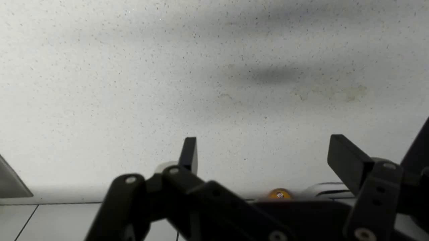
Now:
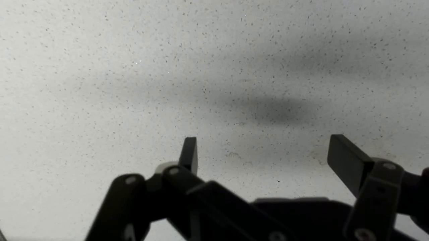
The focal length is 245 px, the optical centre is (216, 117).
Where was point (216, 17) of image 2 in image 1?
out of view
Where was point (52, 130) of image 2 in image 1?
[58, 83]
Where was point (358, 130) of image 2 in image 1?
[333, 65]
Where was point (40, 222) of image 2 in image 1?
[56, 170]
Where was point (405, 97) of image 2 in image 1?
[374, 32]
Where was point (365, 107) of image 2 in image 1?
[340, 43]
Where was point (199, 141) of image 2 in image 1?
[193, 85]
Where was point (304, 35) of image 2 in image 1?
out of view
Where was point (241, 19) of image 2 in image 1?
out of view
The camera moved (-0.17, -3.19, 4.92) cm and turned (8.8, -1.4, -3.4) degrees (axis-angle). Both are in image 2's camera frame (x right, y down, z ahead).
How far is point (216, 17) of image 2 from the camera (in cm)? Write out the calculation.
Match in image 1: out of view, so can't triangulate
Estimated depth ≈ 30.9 cm
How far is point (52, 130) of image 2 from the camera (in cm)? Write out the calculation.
Match in image 1: (58, 83)
Lens distortion: small
Corrected for the turn = (58, 83) rotated by (-8.8, 1.4, 3.4) degrees = (69, 112)
Shift in y = 112 - 130 = -18 px
Pixels from centre = 112 - 117 = -5 px
Depth = (focal length * move down - pixels from centre * move ahead) / shift = (245 * (-3.19) - (-5) * 4.92) / (-18) = (-781.55 - (-24.6)) / (-18) = -756.95 / (-18) = 42.1 cm
